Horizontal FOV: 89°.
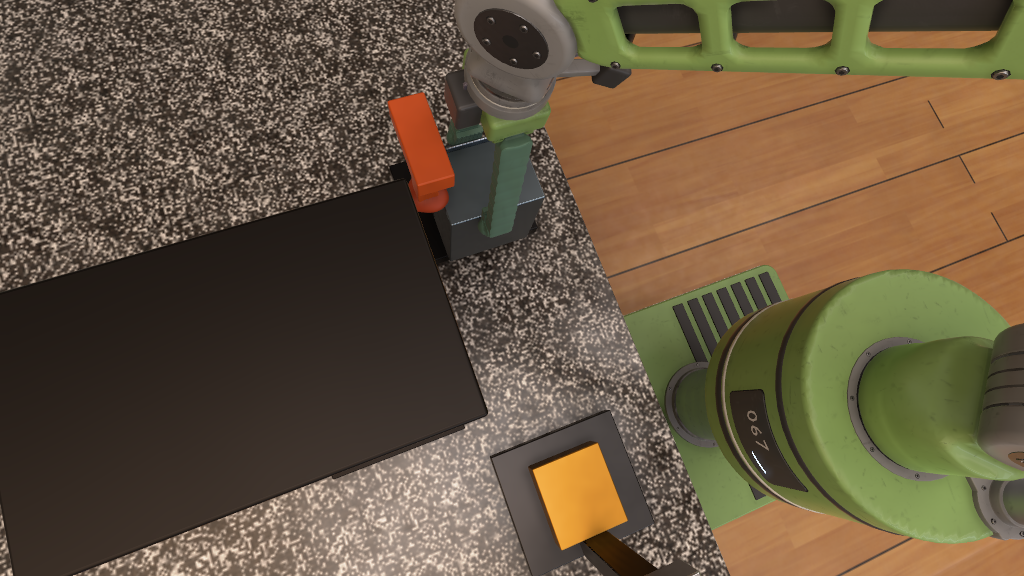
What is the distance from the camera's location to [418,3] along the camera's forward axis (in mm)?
923

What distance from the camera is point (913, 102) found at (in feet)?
7.118

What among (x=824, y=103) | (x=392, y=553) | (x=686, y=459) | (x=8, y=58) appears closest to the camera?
(x=392, y=553)

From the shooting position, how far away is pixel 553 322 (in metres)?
0.821

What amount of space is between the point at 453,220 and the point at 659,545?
560 millimetres

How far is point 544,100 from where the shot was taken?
0.391 metres

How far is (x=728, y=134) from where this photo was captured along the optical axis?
2023 millimetres

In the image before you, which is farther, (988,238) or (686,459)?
(988,238)

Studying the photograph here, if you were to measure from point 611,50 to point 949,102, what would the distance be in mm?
2696

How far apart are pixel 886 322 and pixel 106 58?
3.973 ft

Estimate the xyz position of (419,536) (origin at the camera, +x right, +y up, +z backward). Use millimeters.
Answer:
(-129, -347, -728)

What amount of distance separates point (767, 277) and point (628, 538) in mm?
840

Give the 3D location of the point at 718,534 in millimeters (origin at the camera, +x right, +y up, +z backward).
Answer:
(663, -792, -1676)

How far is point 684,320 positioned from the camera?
4.180 feet

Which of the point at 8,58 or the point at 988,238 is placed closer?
the point at 8,58

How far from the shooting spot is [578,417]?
2.599 feet

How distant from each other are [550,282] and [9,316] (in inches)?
26.59

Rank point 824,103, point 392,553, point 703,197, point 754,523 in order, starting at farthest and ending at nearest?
point 824,103, point 703,197, point 754,523, point 392,553

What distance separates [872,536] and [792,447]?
1487 millimetres

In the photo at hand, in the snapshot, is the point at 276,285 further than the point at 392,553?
No

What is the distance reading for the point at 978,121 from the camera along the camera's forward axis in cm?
218.9

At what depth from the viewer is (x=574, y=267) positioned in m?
0.846

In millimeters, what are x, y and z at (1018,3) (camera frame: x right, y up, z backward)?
(176, 99, -181)
